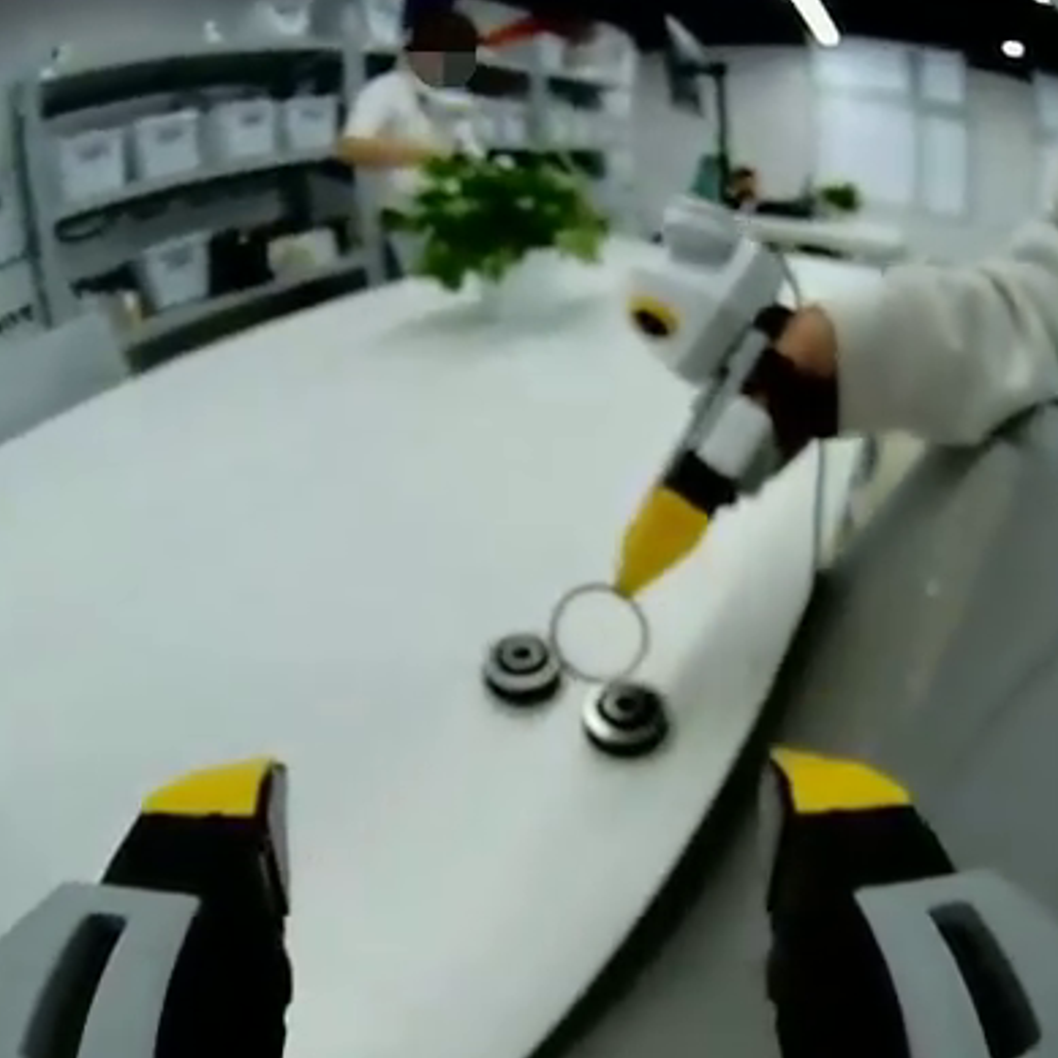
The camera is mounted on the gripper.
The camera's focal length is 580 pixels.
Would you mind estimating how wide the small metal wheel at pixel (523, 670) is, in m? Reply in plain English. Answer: Something like 0.041 m.
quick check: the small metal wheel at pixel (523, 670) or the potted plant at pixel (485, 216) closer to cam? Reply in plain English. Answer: It's the small metal wheel.
